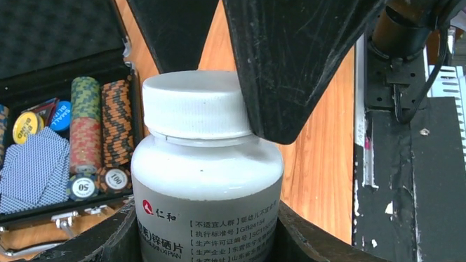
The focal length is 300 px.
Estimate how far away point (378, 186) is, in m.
0.349
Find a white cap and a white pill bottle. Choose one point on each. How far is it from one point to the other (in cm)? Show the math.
White cap: pixel (192, 100), depth ≈ 7.6 cm
White pill bottle: pixel (207, 168), depth ≈ 8.0 cm
Difference in the image plane ≈ 1.8 cm
Depth difference = 8.0 - 7.6 = 0.4 cm
Straight-line distance = sqrt(difference in the image plane^2 + depth difference^2) = sqrt(1.8^2 + 0.4^2) = 1.8 cm
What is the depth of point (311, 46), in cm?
6.8
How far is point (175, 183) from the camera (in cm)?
8.1
